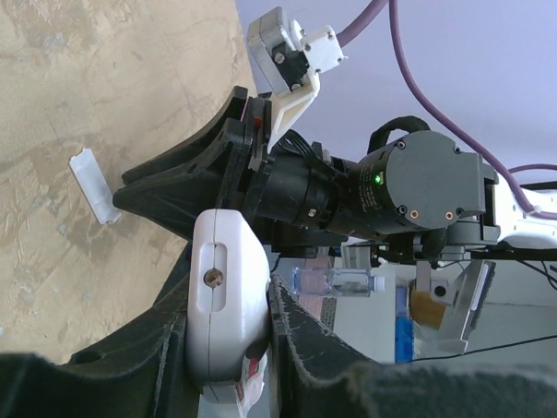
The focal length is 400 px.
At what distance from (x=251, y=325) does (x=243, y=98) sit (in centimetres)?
21.1

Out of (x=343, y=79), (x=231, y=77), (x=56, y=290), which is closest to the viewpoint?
(x=56, y=290)

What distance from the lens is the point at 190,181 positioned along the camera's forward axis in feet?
0.874

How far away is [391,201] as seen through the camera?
22.0 cm

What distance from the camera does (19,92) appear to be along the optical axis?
0.782 ft

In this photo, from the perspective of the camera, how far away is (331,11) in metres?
0.615

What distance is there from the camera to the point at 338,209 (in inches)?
11.15

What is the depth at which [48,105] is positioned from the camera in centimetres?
25.8

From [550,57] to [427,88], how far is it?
17.0 centimetres

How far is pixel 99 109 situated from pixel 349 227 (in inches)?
8.39

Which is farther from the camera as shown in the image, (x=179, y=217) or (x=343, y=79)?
(x=343, y=79)

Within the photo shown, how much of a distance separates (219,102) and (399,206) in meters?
0.359

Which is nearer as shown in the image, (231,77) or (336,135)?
(231,77)

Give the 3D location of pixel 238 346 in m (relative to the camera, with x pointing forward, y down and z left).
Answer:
(0.094, 0.033, 0.010)

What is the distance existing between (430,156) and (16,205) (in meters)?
0.248

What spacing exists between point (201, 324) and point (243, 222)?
0.099 feet

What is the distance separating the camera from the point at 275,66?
0.226 metres

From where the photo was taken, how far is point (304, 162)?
28.2 centimetres

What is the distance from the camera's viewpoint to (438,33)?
60.8 cm

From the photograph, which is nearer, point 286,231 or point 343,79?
point 286,231

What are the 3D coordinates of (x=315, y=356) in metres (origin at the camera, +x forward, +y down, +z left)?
(0.076, 0.028, -0.007)

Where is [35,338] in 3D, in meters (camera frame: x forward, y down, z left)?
(0.244, 0.083, 0.156)

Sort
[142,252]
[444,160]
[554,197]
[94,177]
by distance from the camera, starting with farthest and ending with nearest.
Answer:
[554,197] → [142,252] → [94,177] → [444,160]
